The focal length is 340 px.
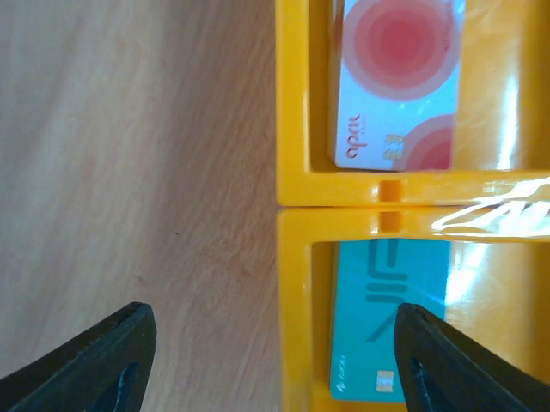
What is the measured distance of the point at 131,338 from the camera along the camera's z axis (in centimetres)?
8.8

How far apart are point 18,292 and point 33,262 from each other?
0.064ft

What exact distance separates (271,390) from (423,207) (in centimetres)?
14.1

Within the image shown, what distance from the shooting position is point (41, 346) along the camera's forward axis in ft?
0.617

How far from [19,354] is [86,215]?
0.089m

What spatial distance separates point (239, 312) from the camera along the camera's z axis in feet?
0.608

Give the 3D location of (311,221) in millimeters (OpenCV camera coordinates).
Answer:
(12, 6, 103)

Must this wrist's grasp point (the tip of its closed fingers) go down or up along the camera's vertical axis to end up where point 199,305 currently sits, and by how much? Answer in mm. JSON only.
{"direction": "down", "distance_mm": 23}

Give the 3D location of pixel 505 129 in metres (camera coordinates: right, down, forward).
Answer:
(0.123, -0.039, 0.175)

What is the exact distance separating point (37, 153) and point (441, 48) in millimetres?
213

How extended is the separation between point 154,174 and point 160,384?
11.8 cm

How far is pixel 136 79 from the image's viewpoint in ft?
0.591

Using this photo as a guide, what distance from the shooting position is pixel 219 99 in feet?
0.590

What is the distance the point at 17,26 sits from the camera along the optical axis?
180 mm

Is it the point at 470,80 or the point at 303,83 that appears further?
the point at 470,80

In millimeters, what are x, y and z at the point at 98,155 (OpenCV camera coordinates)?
(-95, -26, 182)

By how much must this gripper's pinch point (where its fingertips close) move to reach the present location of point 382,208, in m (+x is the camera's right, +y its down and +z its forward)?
(0.033, -0.032, 0.008)

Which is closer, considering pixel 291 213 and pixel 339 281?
pixel 291 213

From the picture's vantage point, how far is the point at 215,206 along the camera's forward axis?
0.183 m

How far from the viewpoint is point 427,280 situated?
16.2 cm

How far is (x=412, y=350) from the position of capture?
0.302 ft

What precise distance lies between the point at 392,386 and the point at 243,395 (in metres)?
0.081

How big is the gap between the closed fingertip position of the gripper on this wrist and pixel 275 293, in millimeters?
90

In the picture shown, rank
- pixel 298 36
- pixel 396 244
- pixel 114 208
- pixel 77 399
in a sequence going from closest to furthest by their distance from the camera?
1. pixel 77 399
2. pixel 298 36
3. pixel 396 244
4. pixel 114 208

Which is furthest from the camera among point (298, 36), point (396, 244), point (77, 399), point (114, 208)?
point (114, 208)

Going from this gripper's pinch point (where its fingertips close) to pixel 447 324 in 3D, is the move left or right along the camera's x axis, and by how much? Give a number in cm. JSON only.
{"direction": "right", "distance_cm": 4.1}
